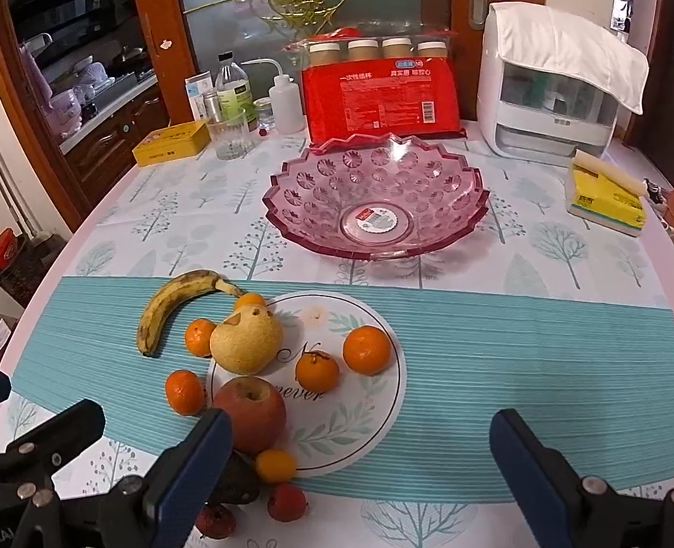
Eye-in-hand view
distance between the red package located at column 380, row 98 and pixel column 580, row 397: 55.5 cm
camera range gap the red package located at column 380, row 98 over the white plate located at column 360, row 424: 27.4 cm
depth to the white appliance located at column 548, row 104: 47.2 cm
